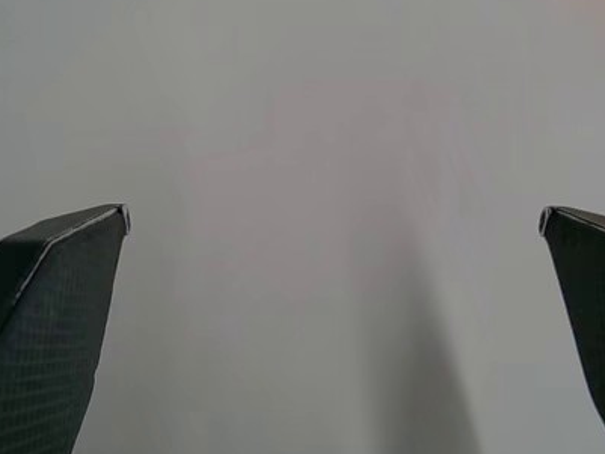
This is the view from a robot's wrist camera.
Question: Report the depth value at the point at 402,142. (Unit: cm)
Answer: 16.7 centimetres.

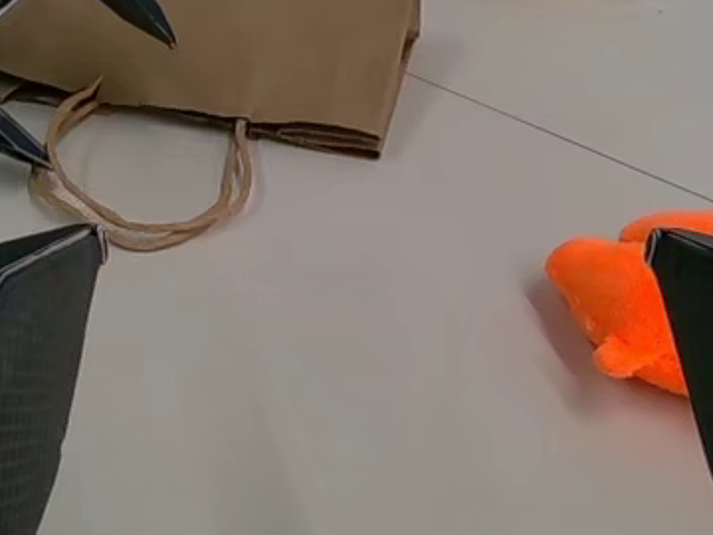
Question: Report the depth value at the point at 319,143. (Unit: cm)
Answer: 36.2 centimetres.

